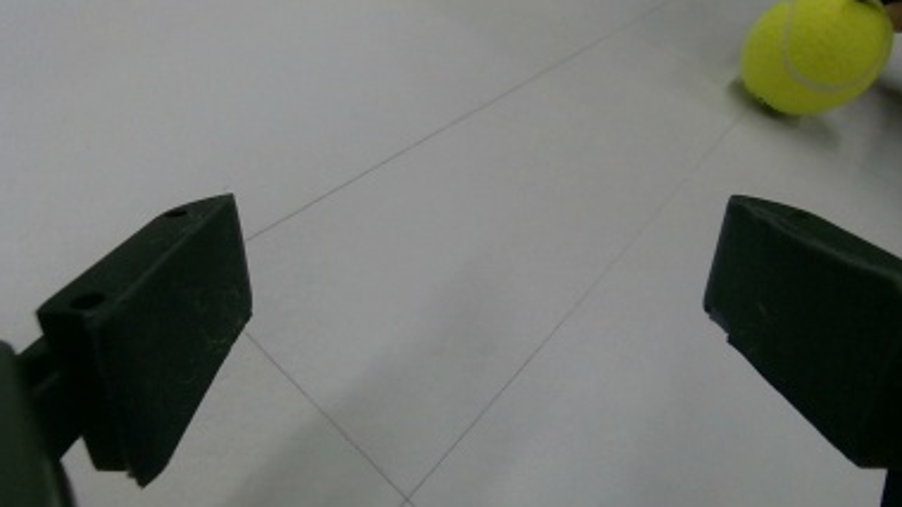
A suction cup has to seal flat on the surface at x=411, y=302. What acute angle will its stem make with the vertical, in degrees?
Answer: 0 deg
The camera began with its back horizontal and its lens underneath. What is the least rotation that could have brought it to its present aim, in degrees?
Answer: 41 deg
